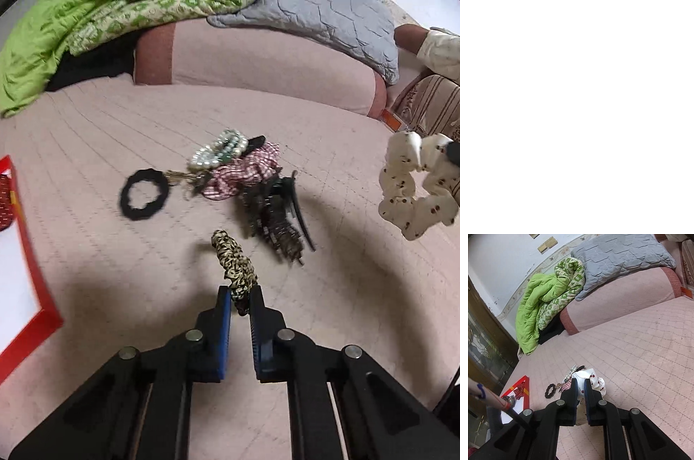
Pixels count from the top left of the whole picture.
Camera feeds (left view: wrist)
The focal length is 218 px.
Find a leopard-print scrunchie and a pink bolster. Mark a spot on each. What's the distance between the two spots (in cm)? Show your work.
Leopard-print scrunchie: at (233, 260), depth: about 13.4 cm
Pink bolster: at (252, 67), depth: about 42.0 cm
Offset across the image: about 43.4 cm
Depth offset = 42.0 - 13.4 = 28.6 cm
Distance = sqrt(offset across the image^2 + depth offset^2) = sqrt(43.4^2 + 28.6^2) = 52.0 cm
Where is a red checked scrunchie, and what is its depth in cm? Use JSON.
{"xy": [246, 172], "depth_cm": 19.4}
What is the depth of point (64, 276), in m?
0.131
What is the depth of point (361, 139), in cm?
39.5
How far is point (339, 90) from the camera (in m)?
0.489
